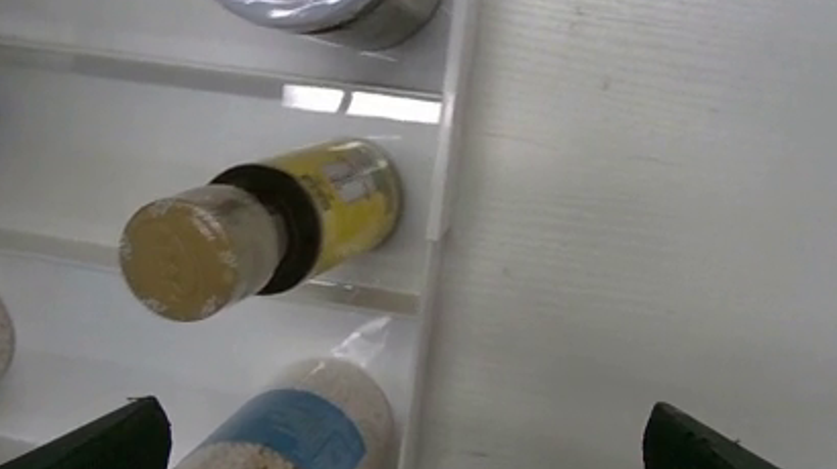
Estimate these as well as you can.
The tray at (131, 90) sideways from the fingers: how far?
left: 11.9 centimeters
How far must I push the gripper forward so the fingertips line up with the tray?
19.8 centimeters
